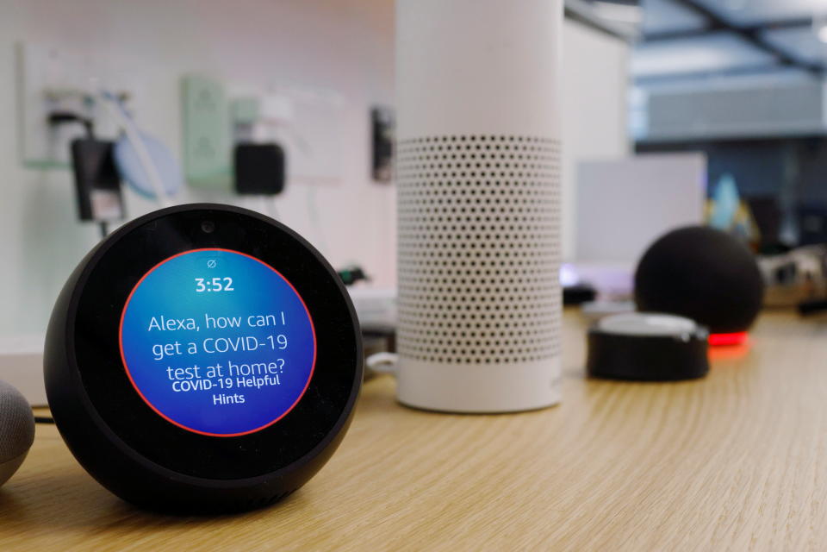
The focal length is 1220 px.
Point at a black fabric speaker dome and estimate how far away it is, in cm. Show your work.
Pixel: (700, 279)
Endpoints: (638, 264), (762, 295)
Size in pixels = √((762 - 638)² + (295 - 264)²) = 128 px
Actual size ≈ 9.8 cm
Depth = focal length × actual size / size in pixels = 1220 × 9.8 / 128 = 93.4 cm
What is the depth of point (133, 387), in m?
0.541
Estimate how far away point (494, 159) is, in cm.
70.5
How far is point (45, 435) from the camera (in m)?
0.658
